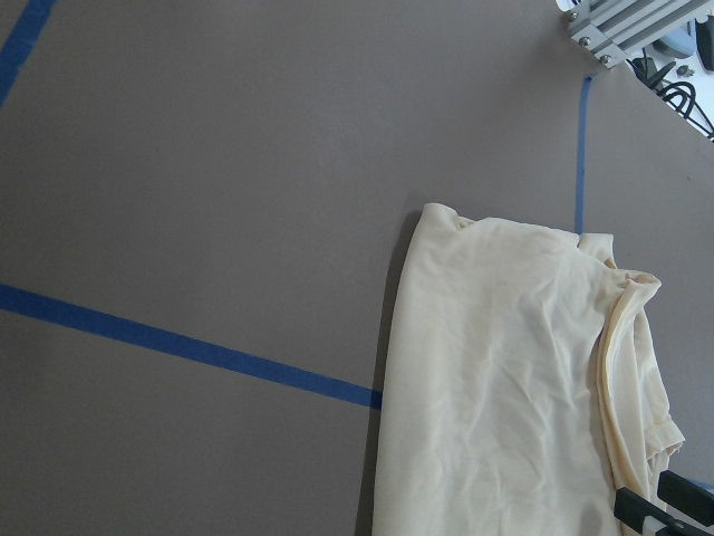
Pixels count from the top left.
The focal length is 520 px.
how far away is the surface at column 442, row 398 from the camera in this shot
312 mm
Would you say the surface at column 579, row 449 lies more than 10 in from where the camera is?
yes
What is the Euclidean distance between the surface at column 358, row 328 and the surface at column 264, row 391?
67 mm
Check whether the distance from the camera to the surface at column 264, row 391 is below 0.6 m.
yes
